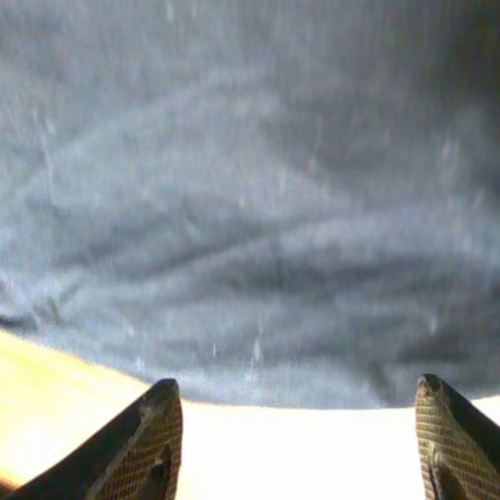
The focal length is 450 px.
Moving straight along its axis, the tool tip reaches the level of the cloth at (292, 202) after 3.0 inches.
For the arm to point straight at the cloth at (292, 202), its up/down shift in the gripper's own frame is 0.8 inches up.
